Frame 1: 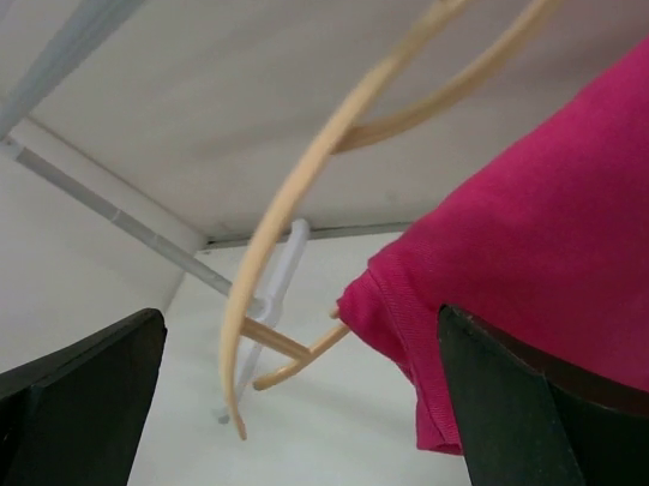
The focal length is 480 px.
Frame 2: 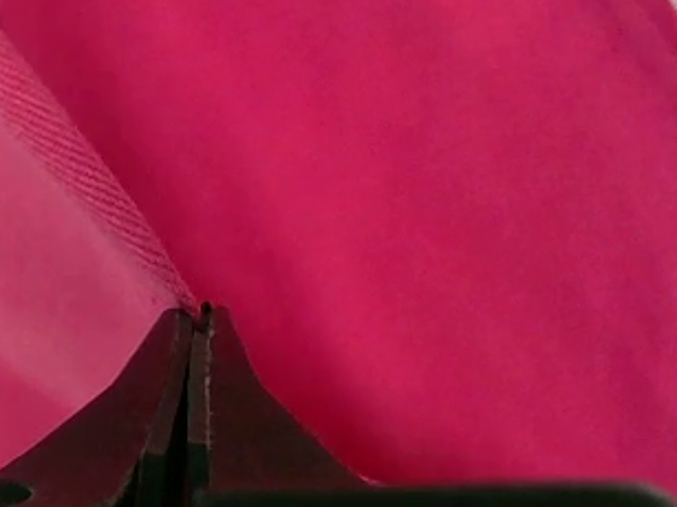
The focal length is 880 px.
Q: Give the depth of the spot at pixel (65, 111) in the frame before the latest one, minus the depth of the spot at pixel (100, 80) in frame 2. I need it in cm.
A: 55.3 cm
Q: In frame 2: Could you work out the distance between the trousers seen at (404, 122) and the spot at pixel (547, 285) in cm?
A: approximately 6.8 cm
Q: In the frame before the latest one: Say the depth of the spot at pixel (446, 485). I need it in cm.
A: approximately 48.4 cm
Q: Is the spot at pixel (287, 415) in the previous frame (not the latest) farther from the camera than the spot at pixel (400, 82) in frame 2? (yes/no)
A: yes
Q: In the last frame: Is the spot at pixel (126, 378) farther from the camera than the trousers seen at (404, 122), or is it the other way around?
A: the trousers seen at (404, 122)
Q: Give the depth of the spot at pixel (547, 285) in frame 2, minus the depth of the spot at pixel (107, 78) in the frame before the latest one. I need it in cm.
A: -43.0 cm
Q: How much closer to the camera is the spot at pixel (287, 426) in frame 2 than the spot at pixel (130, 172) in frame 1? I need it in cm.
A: 88.9 cm
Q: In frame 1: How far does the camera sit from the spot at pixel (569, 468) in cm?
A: approximately 7.1 cm
